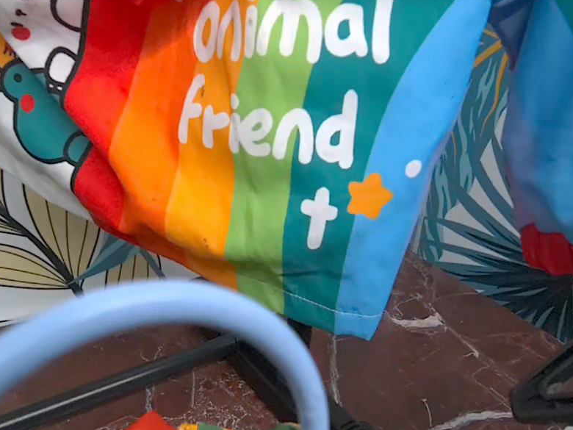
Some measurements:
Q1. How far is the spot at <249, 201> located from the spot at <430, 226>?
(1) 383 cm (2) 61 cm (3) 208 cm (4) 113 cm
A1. 2

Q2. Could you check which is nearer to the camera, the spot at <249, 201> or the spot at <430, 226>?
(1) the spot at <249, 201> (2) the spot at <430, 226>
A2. 1

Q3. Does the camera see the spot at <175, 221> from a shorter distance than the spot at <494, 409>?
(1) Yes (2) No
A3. 1

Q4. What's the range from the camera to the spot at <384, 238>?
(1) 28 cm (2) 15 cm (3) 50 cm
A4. 1

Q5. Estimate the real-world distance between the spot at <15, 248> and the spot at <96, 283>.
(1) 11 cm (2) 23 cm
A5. 1

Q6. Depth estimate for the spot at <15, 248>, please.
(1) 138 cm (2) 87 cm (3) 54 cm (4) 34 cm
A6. 3

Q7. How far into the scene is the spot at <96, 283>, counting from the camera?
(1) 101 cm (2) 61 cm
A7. 2

